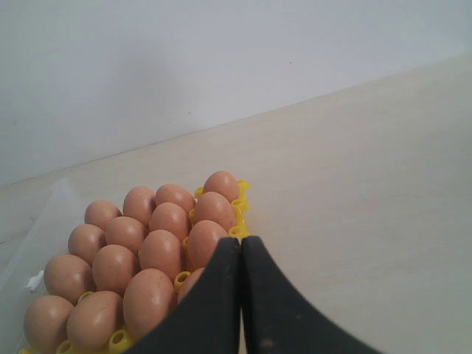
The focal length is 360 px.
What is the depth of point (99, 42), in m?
0.63
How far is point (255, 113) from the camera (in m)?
0.71
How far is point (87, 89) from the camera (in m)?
0.67
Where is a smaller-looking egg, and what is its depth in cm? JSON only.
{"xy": [45, 321], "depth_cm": 30.8}
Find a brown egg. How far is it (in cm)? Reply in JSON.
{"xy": [68, 273], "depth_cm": 35.2}
